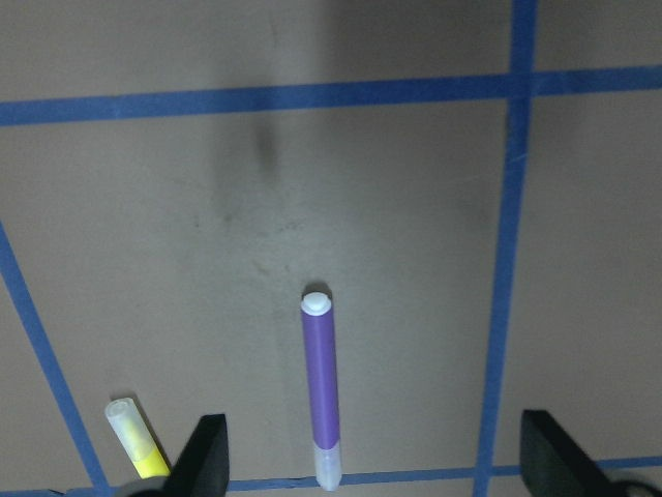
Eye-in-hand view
At what distance from the camera does the point at 561,387 appear?
297mm
Out of the point at 547,421 and the point at 519,344, which one is the farther away?
the point at 519,344
Is the point at 413,136 less than 500mm from the camera?
yes
Range to the point at 570,449?
117mm
camera to the point at 176,74 distance pls
208mm
Find the distance between the point at 189,128 and the camera.
219mm
